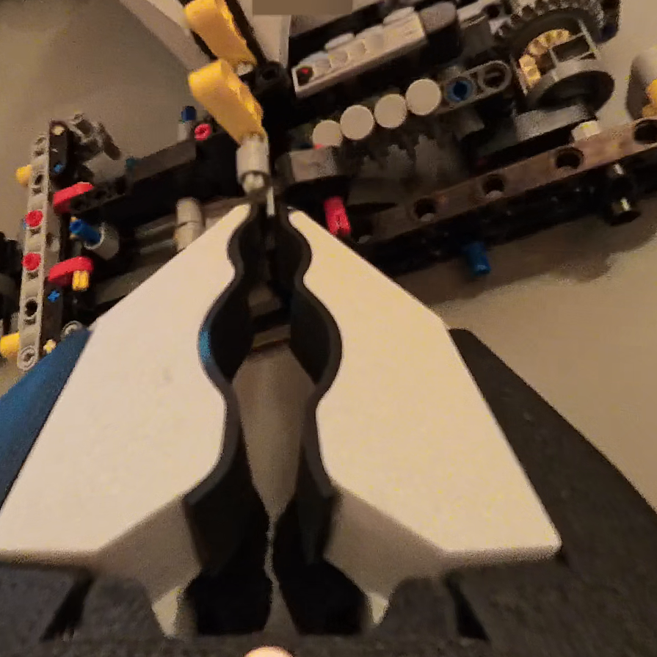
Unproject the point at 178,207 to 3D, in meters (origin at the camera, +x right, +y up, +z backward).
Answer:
(-0.045, 0.037, -0.170)

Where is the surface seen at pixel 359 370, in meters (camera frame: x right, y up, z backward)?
(0.004, -0.006, -0.089)

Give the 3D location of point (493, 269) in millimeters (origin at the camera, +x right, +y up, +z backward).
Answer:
(42, 16, -159)

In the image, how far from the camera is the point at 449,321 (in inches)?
6.24

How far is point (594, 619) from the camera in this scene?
0.063 metres

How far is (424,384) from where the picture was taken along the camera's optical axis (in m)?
0.088

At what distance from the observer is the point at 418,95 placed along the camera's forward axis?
131 mm

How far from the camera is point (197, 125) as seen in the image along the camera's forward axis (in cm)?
16.1

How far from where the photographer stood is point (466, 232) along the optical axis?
0.146m

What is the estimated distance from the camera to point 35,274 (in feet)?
0.578

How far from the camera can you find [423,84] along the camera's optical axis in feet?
0.430

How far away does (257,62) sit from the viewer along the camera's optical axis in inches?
5.58
